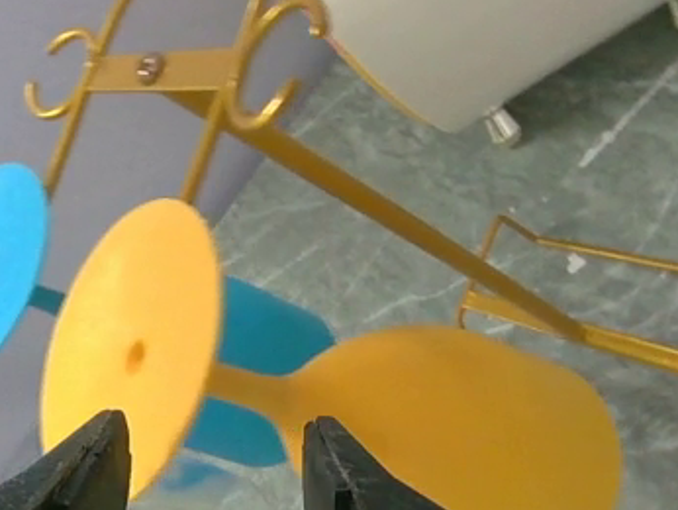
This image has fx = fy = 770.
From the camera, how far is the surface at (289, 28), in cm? Estimated at 71.6cm.
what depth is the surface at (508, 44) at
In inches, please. I'd estimate 17.3in.
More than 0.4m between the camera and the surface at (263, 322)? No.
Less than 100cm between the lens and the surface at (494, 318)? Yes.
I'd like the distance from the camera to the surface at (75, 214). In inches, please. Looks like 28.0in.
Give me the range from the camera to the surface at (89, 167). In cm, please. Around 69.3cm.
